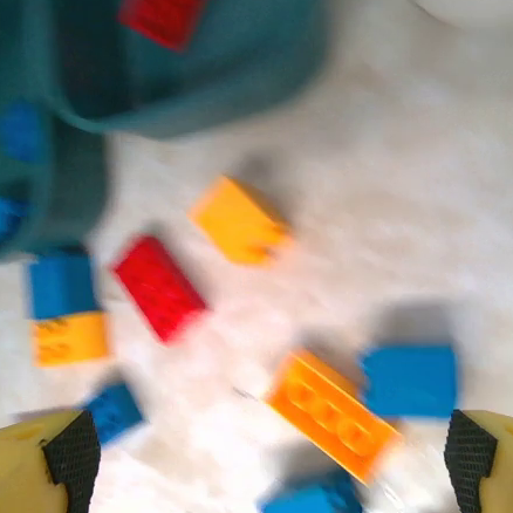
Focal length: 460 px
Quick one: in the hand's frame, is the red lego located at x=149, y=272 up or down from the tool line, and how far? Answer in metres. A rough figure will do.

For the arm to point straight at the red lego located at x=149, y=272, its up/down shift in the gripper's frame is 0.06m down.

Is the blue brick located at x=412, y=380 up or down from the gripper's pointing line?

For pointing at the blue brick located at x=412, y=380, the required vertical shift in the end effector's frame is down.

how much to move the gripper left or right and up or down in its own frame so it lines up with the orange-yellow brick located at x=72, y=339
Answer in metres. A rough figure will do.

It's 0.13m left and 0.11m down in the gripper's frame.

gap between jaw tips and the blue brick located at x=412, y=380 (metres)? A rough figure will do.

approx 0.13m

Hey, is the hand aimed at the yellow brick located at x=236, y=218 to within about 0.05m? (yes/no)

Yes.

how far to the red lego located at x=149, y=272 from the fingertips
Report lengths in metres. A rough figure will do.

Looks like 0.20m.

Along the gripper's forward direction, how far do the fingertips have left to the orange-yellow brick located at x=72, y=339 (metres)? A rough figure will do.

That'd be 0.18m.

